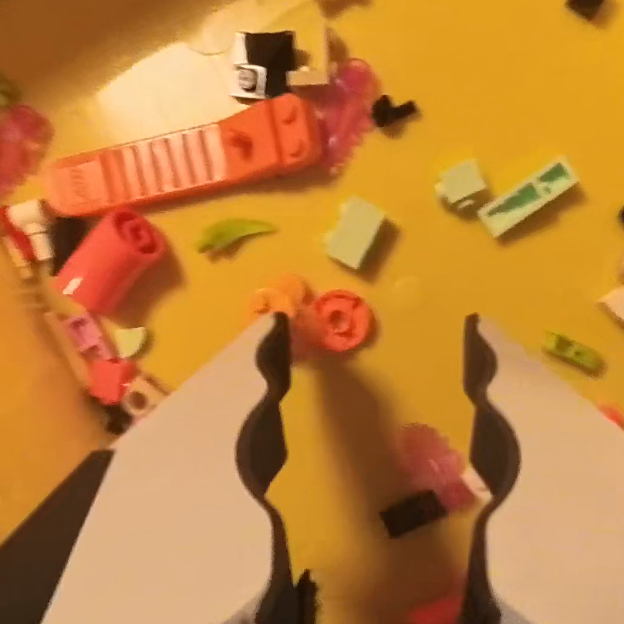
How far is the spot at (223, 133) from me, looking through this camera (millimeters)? 165 mm.
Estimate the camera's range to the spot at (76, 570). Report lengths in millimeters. 75 mm.
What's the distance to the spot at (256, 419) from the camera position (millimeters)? 100 mm.
